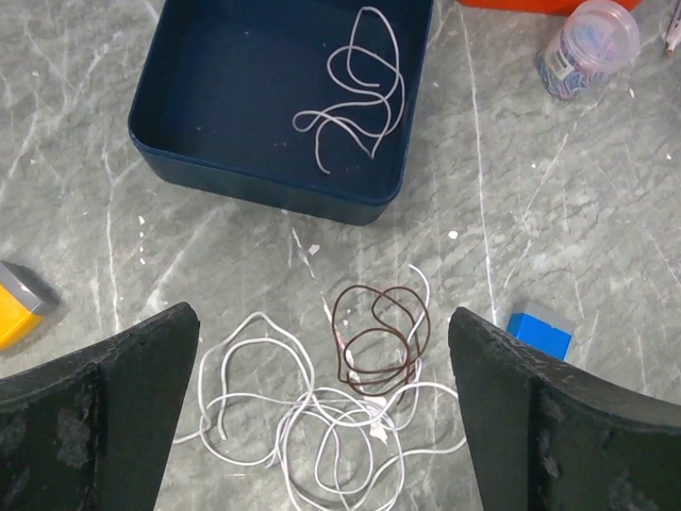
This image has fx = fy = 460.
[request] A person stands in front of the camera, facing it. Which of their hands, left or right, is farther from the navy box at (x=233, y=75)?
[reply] Left
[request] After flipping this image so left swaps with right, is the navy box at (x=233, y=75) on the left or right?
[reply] Right
